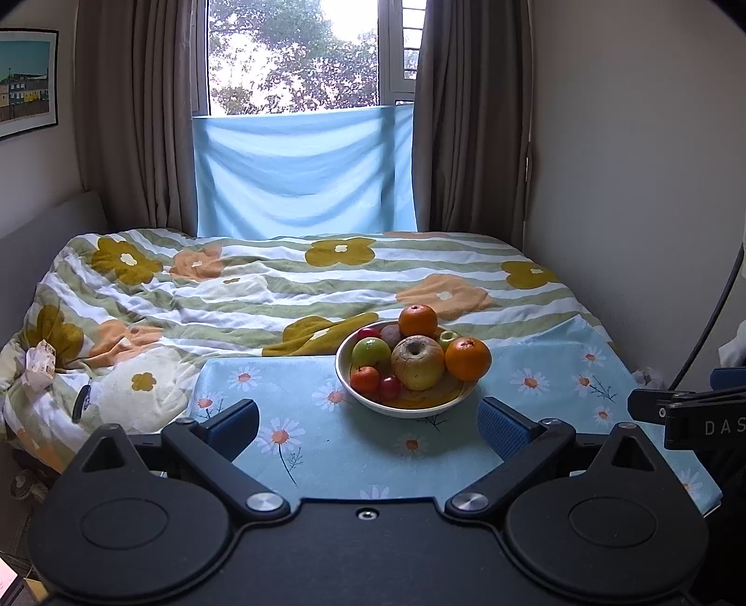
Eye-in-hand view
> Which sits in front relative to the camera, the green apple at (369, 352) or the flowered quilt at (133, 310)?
The green apple
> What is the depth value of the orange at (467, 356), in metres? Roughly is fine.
0.42m
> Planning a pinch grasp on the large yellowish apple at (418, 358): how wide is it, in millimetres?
67mm
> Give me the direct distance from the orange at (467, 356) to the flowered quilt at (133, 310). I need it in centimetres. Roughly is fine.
106cm
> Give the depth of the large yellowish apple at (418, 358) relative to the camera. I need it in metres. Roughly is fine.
0.43m
